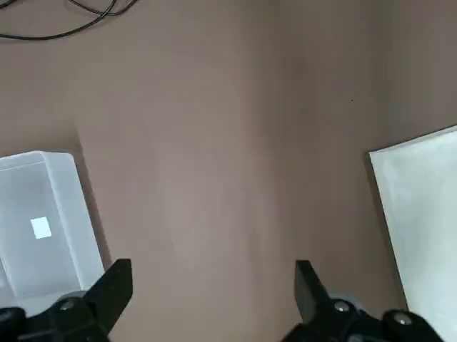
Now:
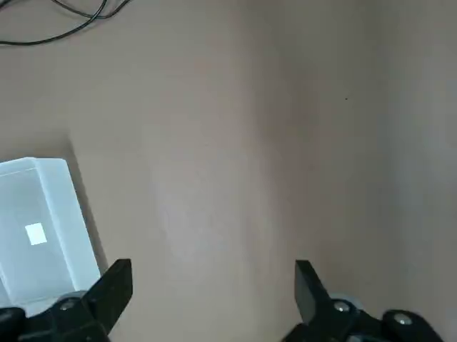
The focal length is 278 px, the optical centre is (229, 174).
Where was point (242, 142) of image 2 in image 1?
[247, 140]
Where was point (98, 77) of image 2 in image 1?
[106, 73]
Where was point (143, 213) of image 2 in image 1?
[148, 209]
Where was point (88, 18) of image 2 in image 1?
[99, 15]
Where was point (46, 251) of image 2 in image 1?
[51, 244]
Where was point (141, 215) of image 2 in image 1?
[146, 211]
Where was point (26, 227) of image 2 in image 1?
[32, 221]
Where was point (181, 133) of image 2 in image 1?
[187, 131]
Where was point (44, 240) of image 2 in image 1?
[49, 234]
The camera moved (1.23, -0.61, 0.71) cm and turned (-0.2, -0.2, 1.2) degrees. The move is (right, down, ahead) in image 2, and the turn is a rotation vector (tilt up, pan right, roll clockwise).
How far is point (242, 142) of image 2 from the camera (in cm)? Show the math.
Same point in image 1: (247, 140)
Lens distortion: small
Without the rotation = (247, 140) rotated by (0.2, 0.2, -1.2) degrees = (247, 139)
Shift in x = 247 - 242 = 5 px, too small to triangulate
Estimated depth ≈ 57.7 cm
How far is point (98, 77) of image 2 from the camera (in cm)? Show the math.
Same point in image 1: (106, 73)
Lens distortion: small
Without the rotation = (106, 73) rotated by (0.2, 0.2, -1.2) degrees = (105, 75)
Shift in x = 105 - 98 = 7 px, too small to triangulate
Estimated depth ≈ 56.7 cm
